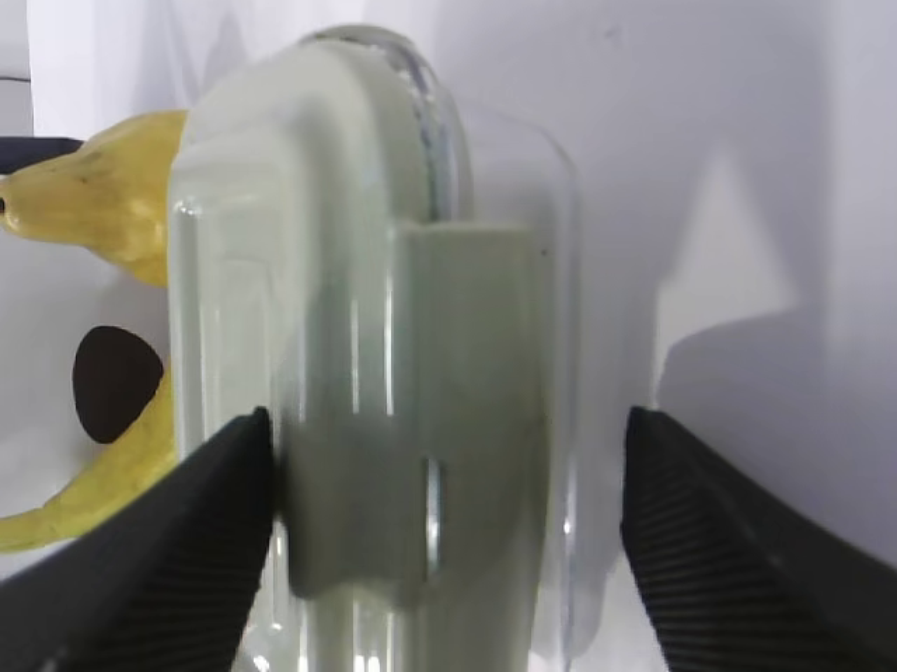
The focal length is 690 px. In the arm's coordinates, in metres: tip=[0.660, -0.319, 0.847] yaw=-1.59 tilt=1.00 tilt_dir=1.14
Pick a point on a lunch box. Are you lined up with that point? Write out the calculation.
Lunch box: at (405, 419)
Where the gripper would land if lowered straight down: (445, 454)
Gap right in the picture ≈ 0.015 m, after correcting for the viewing angle (in raw pixels, the point is left of the landing spot)
Gap up in the picture ≈ 0.012 m
Picture right, in the arm's axes = (cos(yaw), sin(yaw)) = (cos(-1.59), sin(-1.59)) = (-0.019, -1.000)
Picture up, in the arm's axes = (-sin(yaw), cos(yaw)) = (1.000, -0.019)
Move = gap right · picture right + gap up · picture up = 0.015 · (-0.019, -1.000) + 0.012 · (1.000, -0.019) = (0.012, -0.015) m
Goal = tip + move = (0.660, -0.319) + (0.012, -0.015) = (0.672, -0.334) m
Distance to move = √(0.012² + (-0.015)²) = 0.019 m
Lined up (within 0.02 m)? 0.019 < 0.02, so yes
